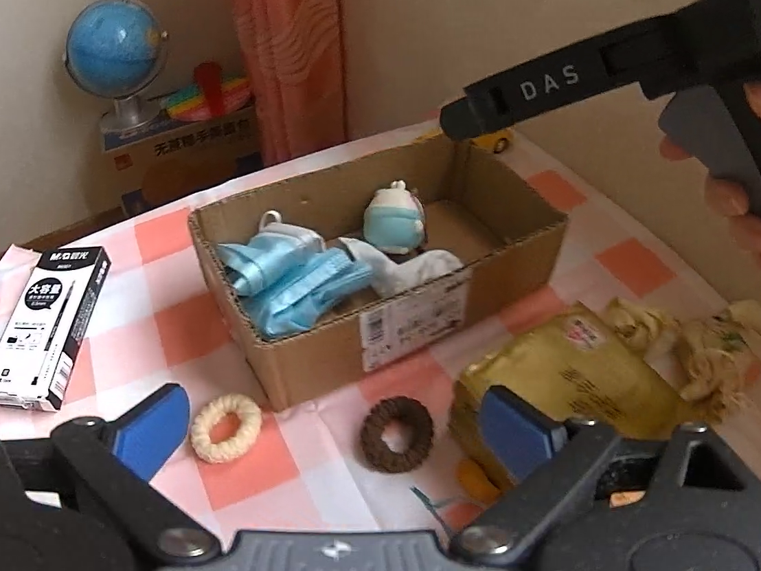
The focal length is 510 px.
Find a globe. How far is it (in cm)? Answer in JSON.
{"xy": [114, 42], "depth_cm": 84.4}
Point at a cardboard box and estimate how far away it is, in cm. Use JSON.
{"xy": [484, 213], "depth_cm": 40.3}
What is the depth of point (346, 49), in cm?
85.0
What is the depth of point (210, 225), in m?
0.351
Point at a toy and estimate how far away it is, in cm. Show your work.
Position in the image: (393, 216)
Endpoints: (364, 217), (424, 217)
Apparent span = 424 - 364 = 60 px
Real span ≈ 4.3 cm
Distance = focal length · real span / apparent span = 510 · 4.3 / 60 = 36.5 cm
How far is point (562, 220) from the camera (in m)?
0.324
